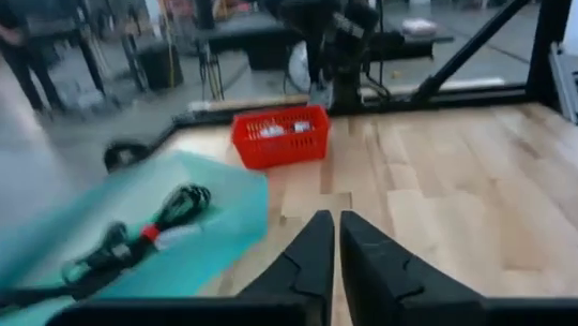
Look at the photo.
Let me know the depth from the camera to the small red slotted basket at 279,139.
56.7 cm, roughly.
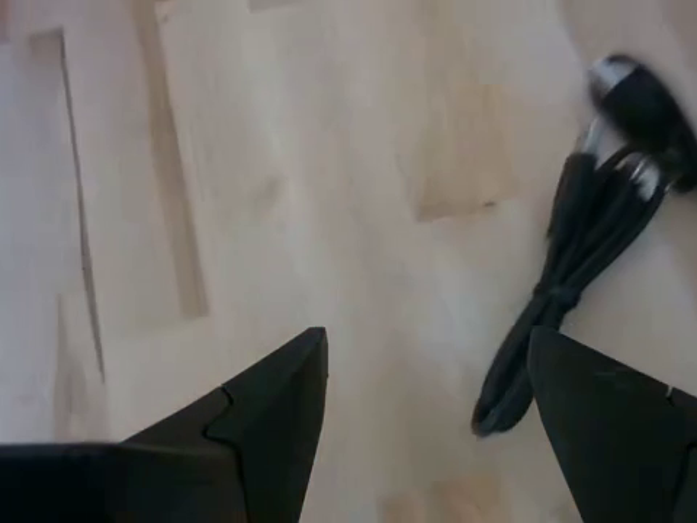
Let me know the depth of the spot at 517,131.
19.9 cm, roughly.
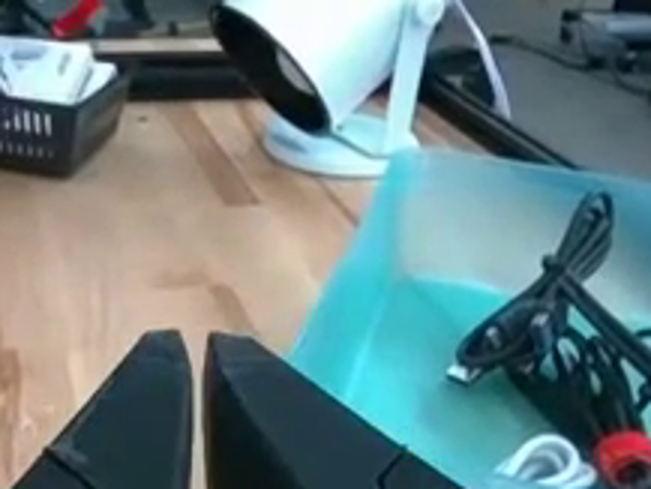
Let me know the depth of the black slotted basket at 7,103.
55.7 cm, roughly.
